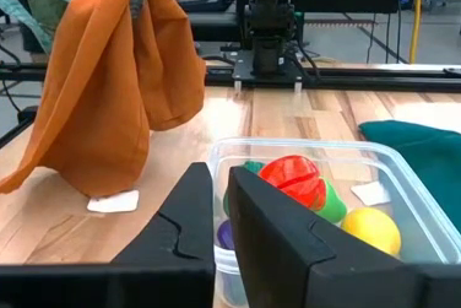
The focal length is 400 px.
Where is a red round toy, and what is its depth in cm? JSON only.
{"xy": [292, 173], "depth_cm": 30.6}
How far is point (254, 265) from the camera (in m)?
0.081
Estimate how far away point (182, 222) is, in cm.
7.2
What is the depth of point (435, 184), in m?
0.412
